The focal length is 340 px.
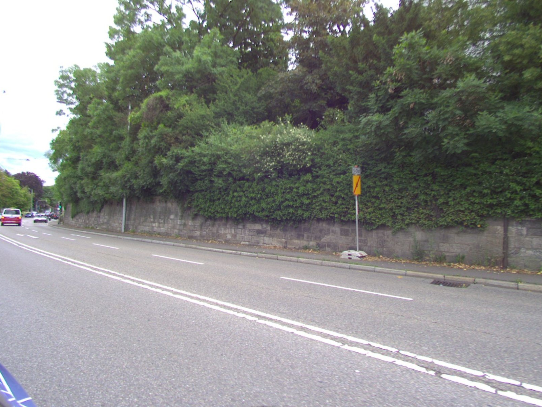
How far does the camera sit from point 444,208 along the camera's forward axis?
392 inches

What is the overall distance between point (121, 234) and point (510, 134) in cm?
2348

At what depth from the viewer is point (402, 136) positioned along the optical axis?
1024 centimetres

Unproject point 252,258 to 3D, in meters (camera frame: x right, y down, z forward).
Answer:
(-0.71, 2.05, 12.92)

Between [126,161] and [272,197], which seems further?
[126,161]

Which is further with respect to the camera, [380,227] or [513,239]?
[380,227]

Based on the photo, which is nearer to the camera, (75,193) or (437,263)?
(437,263)

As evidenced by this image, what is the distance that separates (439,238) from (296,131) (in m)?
6.37

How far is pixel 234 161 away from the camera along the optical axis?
15.1m

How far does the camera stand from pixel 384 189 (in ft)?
36.1

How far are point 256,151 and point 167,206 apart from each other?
9269mm

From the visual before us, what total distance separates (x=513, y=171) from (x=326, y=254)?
6.19 metres

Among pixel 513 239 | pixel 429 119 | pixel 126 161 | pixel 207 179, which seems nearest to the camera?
pixel 513 239

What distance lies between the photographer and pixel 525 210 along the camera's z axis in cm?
878

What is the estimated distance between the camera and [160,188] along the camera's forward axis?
20652mm

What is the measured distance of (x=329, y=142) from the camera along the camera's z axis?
42.5 feet

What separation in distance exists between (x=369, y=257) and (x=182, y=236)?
1148cm

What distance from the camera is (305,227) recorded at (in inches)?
524

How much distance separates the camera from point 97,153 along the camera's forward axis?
25358 mm

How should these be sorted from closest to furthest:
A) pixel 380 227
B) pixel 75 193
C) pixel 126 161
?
1. pixel 380 227
2. pixel 126 161
3. pixel 75 193

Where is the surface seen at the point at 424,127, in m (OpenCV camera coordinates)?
(4.26, -2.04, 9.44)

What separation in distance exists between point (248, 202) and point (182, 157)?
5.09 m

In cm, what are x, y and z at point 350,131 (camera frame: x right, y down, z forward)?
(317, -281, 1354)
